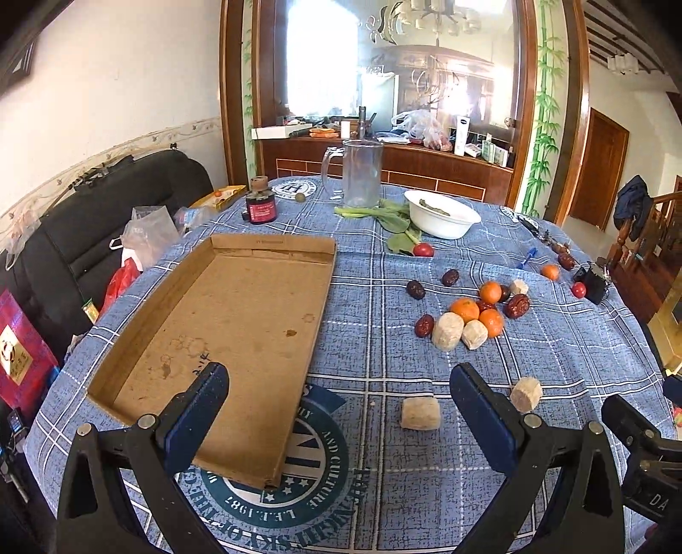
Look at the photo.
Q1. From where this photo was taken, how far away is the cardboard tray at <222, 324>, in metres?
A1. That's 0.272 metres.

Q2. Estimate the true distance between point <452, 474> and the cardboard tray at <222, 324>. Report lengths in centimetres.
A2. Around 27.2 centimetres.

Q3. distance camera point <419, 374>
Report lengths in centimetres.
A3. It's about 23.0 centimetres away.

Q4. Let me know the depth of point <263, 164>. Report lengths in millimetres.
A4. 1239 millimetres, roughly.

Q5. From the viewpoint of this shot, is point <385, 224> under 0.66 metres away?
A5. Yes

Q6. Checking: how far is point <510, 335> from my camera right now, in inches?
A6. It's roughly 10.6 inches from the lens.

